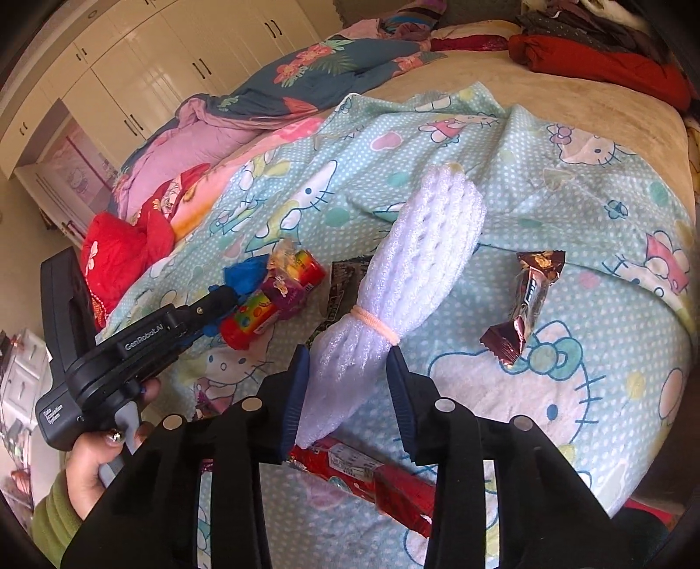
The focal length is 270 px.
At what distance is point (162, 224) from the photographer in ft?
1.344

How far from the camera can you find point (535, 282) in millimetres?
117

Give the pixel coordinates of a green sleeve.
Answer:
(53,521)

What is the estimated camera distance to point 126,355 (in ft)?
0.327

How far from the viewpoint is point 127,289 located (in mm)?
381

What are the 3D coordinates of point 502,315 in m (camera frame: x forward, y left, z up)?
(0.128, -0.084, -0.015)

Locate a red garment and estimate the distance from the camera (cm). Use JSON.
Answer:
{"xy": [118, 254], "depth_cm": 39.2}

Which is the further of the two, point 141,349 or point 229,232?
point 229,232

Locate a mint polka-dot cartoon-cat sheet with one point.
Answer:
(591, 315)

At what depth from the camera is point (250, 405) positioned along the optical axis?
7.3cm

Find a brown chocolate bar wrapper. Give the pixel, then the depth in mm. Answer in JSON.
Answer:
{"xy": [525, 302], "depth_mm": 110}

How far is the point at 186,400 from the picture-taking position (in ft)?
0.636

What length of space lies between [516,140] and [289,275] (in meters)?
0.233

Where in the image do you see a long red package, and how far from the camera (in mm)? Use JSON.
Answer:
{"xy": [372, 477], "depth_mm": 93}

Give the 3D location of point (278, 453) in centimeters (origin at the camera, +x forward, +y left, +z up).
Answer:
(6.0, 1.9, -4.5)

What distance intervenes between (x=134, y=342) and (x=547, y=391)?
0.207 m

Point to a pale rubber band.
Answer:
(376,324)

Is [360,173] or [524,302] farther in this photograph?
[360,173]

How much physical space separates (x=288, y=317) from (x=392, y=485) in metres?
0.141

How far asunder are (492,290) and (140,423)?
230 millimetres

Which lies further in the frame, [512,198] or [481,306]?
[512,198]

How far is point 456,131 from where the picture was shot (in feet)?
0.802

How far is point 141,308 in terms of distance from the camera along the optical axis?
337 mm
